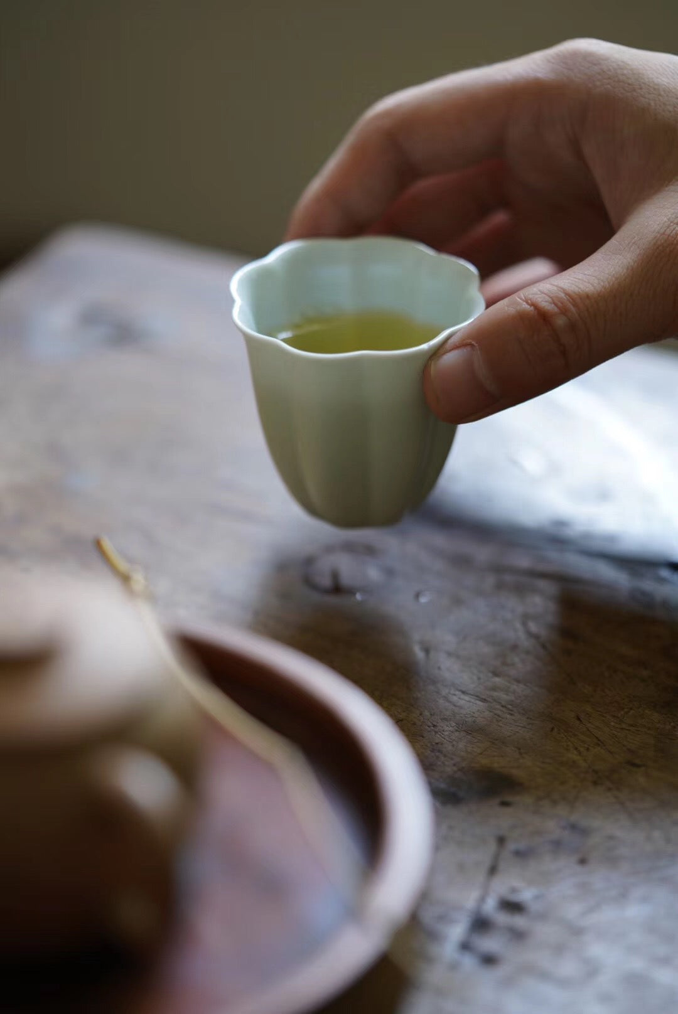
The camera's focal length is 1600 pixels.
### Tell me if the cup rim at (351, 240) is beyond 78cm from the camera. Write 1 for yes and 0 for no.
0

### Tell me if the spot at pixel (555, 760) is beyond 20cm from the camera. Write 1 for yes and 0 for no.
1

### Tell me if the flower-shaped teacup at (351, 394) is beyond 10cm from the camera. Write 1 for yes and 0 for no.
1

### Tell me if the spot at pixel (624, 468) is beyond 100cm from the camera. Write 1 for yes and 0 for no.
0

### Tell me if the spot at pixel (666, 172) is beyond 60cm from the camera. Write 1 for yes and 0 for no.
0

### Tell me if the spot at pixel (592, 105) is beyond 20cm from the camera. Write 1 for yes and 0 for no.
1

